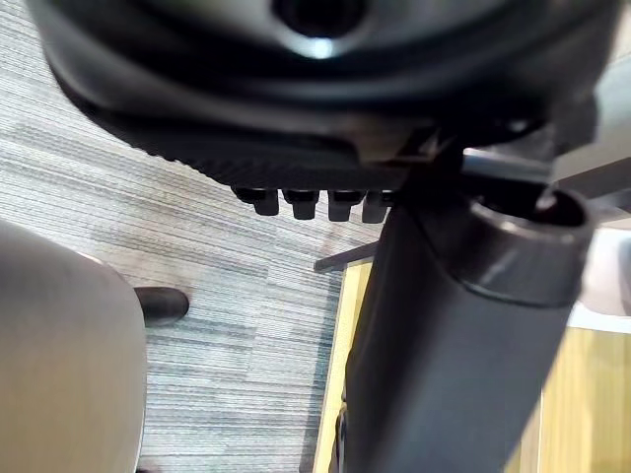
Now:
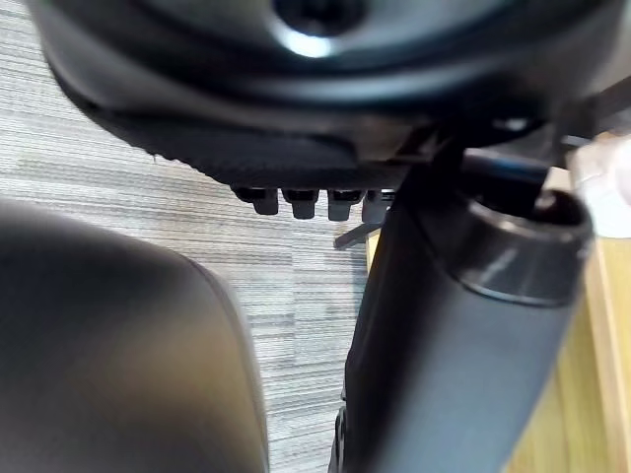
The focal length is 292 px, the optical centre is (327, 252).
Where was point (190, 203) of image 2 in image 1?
[177, 198]
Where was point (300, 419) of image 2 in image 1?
[237, 438]
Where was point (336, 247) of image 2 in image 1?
[315, 270]
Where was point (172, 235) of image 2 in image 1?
[150, 225]
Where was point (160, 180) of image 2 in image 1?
[152, 170]
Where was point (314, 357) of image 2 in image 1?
[267, 376]
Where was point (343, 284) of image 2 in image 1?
[315, 307]
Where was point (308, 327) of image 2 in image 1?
[268, 344]
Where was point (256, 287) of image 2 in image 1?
[224, 293]
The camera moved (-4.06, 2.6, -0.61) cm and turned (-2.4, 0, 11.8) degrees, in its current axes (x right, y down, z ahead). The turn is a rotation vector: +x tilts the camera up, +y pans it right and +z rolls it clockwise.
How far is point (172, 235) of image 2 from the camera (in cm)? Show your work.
Match in image 1: (150, 225)
Lens distortion: small
With the camera's turn undone = (150, 225) rotated by (2.4, 0, -11.8) degrees = (147, 250)
Shift in x = 147 − 172 = -25 px
Pixels from centre = 147 − 327 = -180 px
Depth = (focal length × move right − pixels from centre × move ahead) ÷ shift = (292 × (-4.06) − (-180) × (-0.61)) ÷ (-25) = (-1185.52 − 109.8) ÷ (-25) = -1295.32 ÷ (-25) = 51.8 cm
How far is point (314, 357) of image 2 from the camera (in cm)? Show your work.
Match in image 1: (267, 376)
Lens distortion: small
With the camera's turn undone = (267, 376) rotated by (2.4, 0, -11.8) degrees = (293, 371)
Shift in x = 293 − 314 = -21 px
Pixels from centre = 293 − 327 = -34 px
Depth = (focal length × move right − pixels from centre × move ahead) ÷ shift = (292 × (-4.06) − (-34) × (-0.61)) ÷ (-21) = (-1185.52 − 20.74) ÷ (-21) = -1206.26 ÷ (-21) = 57.4 cm
